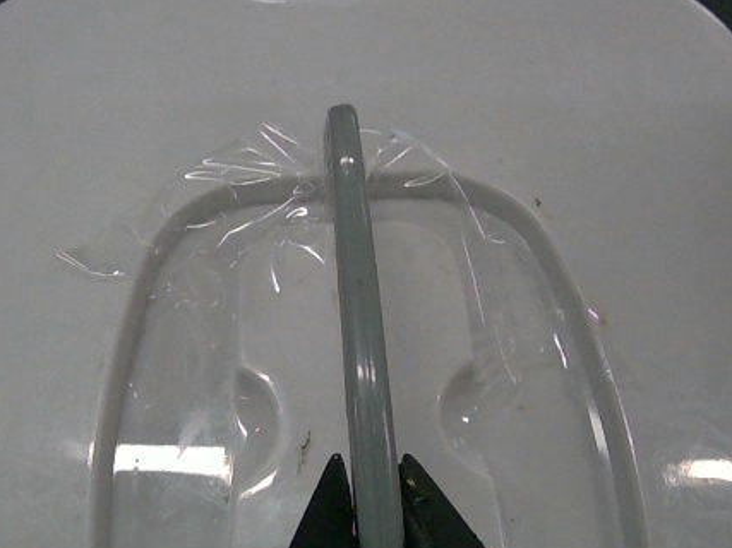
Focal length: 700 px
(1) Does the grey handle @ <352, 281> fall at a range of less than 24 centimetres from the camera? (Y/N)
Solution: Y.
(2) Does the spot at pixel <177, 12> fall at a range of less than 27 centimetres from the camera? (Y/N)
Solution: Y.
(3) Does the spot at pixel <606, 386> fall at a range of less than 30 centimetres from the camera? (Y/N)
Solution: Y.
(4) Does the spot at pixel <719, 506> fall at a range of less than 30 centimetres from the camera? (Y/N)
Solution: Y.
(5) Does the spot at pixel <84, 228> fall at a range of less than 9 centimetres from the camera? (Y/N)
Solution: N.
